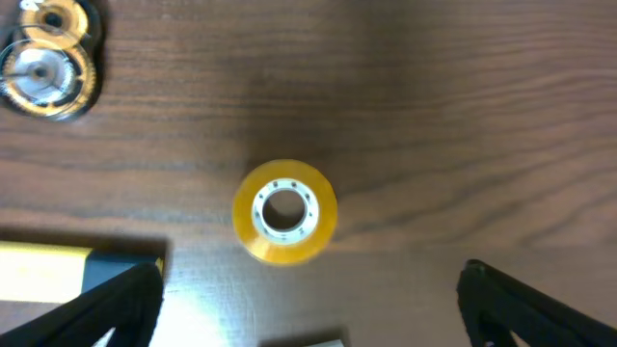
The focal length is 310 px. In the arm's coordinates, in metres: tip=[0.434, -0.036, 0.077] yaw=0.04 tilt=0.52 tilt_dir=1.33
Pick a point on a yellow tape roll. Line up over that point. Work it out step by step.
Yellow tape roll: pixel (287, 246)
Spot straight below the gripper: (284, 248)
Offset right in the picture ≈ 0.001 m
Offset up in the picture ≈ 0.001 m
Picture right, in the arm's axes = (cos(yaw), sin(yaw)) = (cos(0.04), sin(0.04)) = (0.999, 0.040)
Picture up, in the arm's axes = (-sin(yaw), cos(yaw)) = (-0.040, 0.999)
Move = offset right * picture right + offset up * picture up = 0.001 * (0.999, 0.040) + 0.001 * (-0.040, 0.999) = (0.001, 0.001) m
Goal = tip + move = (0.434, -0.036) + (0.001, 0.001) = (0.435, -0.035) m
Distance to move = sqrt(0.001^2 + 0.001^2) = 0.001 m
Lined up already (within 0.02 m)? 0.001 < 0.02, so yes
